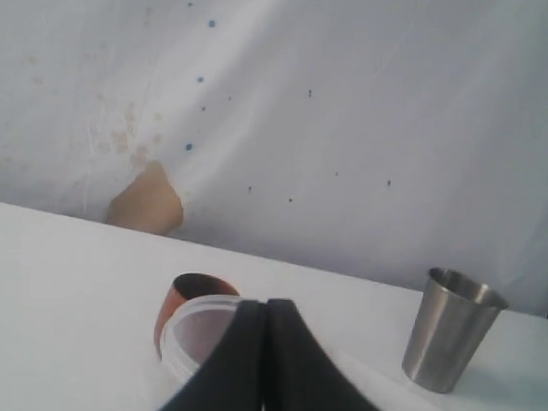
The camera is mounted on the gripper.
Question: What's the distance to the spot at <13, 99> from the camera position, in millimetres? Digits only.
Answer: 649

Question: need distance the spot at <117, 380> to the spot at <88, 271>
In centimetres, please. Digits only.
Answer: 18.6

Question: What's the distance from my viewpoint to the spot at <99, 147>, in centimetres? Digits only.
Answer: 69.0

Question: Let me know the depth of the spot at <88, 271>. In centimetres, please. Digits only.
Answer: 56.2

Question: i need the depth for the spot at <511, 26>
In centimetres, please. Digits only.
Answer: 72.1

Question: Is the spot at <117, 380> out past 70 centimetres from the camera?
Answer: No

